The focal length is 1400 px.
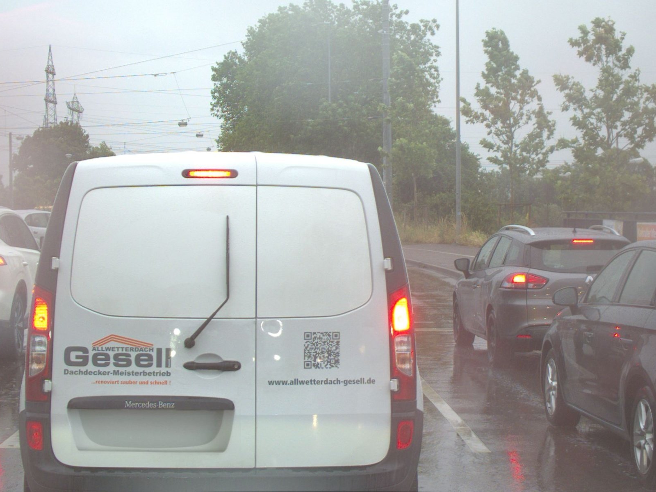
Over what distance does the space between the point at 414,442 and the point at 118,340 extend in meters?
1.29

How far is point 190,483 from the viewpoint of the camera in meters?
5.68

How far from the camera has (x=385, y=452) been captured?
5804mm

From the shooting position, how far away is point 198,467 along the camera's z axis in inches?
226

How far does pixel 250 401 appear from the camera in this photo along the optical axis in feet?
19.0

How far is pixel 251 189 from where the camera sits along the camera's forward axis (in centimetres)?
582

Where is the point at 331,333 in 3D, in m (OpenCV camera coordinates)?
(0.02, 0.36, 5.82)

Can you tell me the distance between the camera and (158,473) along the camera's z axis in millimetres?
5747

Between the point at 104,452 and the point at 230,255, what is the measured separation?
3.12ft

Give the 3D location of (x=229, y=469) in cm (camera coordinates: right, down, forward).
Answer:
(-40, 90, 573)

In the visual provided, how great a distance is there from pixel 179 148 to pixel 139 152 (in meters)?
0.17

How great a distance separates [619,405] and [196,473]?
2.59 m

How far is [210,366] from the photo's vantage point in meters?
5.75

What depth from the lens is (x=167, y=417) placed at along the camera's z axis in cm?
574

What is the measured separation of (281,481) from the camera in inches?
226

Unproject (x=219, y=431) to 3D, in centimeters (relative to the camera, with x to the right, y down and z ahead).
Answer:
(-44, 75, 572)

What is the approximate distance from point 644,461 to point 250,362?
2857 mm

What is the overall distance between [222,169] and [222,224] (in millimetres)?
241
